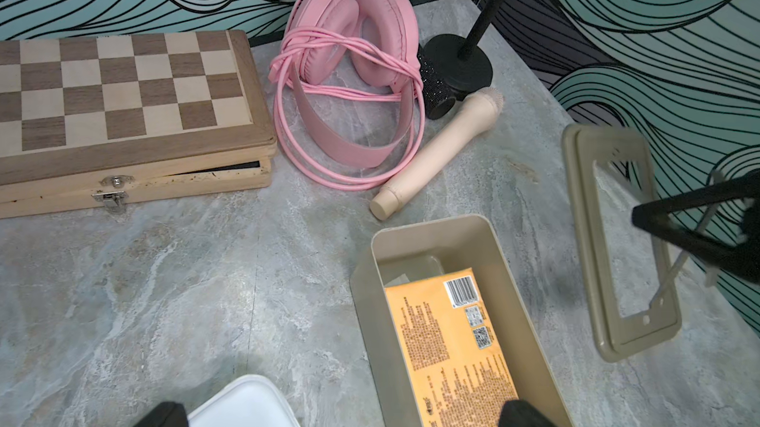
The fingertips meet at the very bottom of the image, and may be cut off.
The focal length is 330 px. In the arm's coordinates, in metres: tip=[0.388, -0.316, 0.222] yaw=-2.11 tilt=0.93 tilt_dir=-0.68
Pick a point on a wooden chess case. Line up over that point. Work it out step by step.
Wooden chess case: at (127, 119)
Where the gripper would land: (298, 405)
Error right in the image ~ -0.168 m
Error up in the image ~ 0.218 m
Image right, in the arm's axes = (cos(yaw), sin(yaw)) = (cos(-2.11), sin(-2.11)) = (-0.513, -0.858)
Image up, in the arm's axes = (-sin(yaw), cos(yaw)) = (0.858, -0.513)
Move = error right * image right + error up * image up = -0.168 * (-0.513, -0.858) + 0.218 * (0.858, -0.513) = (0.273, 0.032) m
Target = tip + move = (0.388, -0.316) + (0.273, 0.032) = (0.661, -0.284) m
Length of the move = sqrt(0.273**2 + 0.032**2) = 0.275 m
Lined up to begin with (within 0.02 m)? 0.275 >= 0.02, so no
